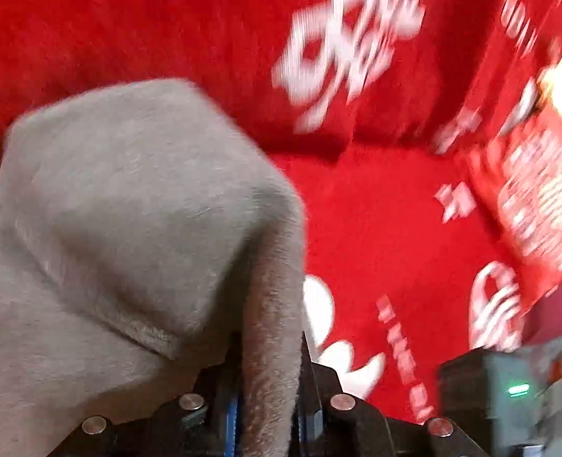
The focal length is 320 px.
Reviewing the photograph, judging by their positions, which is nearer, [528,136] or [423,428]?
[423,428]

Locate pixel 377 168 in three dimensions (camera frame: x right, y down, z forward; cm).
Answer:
(12.5, -7.8, 39.5)

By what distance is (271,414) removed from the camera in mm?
73

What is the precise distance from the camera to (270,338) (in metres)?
0.089

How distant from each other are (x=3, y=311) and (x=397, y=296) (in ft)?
1.142

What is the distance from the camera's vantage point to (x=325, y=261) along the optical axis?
0.286 metres

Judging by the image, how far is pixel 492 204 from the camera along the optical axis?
53.1cm

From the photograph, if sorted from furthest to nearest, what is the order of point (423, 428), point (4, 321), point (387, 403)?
point (387, 403) > point (4, 321) > point (423, 428)

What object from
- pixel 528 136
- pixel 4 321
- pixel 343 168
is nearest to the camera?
pixel 4 321

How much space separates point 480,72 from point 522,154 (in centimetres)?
35.3

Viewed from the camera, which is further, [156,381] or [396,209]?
[396,209]

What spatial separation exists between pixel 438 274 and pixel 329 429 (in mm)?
387

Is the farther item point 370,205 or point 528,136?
point 528,136

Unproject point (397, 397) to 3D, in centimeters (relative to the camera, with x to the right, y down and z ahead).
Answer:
(12.6, 17.5, 28.5)

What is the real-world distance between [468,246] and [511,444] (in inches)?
17.47

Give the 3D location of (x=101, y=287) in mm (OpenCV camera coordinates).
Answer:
(-71, 22, 110)

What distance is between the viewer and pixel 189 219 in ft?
0.427

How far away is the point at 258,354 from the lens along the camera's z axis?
0.086 meters

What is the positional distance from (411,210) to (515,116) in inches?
16.33

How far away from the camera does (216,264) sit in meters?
0.129

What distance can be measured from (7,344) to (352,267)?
0.284 m

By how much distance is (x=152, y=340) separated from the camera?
4.48 inches

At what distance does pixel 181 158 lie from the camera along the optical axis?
138 mm
